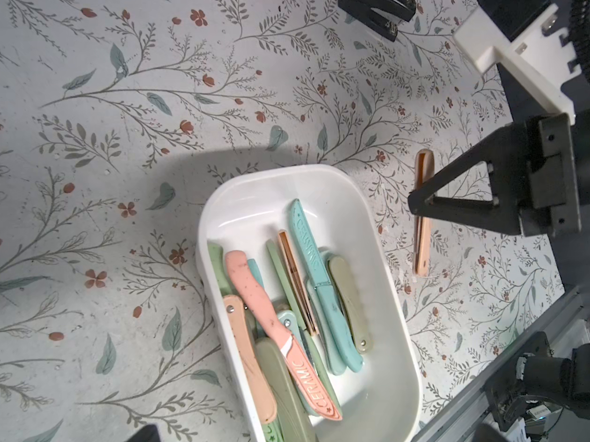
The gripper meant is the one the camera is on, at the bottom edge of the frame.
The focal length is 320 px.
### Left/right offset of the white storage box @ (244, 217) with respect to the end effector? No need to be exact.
6 centimetres left

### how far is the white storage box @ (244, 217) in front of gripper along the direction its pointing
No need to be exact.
Approximately 22 centimetres

